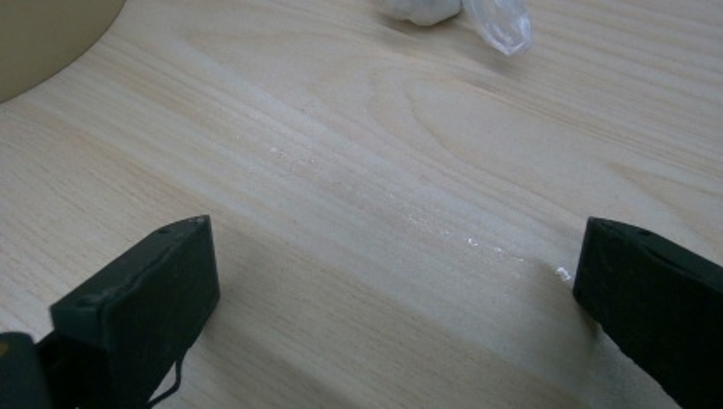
Q1. Can you see whether point (19, 328) or point (338, 84) is farther from the camera?
A1. Point (338, 84)

Q2. What's the camera depth reading for point (166, 152)?
A2. 11.9cm

Q3. is point (515, 176) more distant from the lens than point (413, 336)
A3. Yes

Q4. how far is point (19, 328) from point (113, 174) in real life
A4. 4.7cm

Q5. Find the distance between point (672, 215) and the camera.
A5. 10.8cm

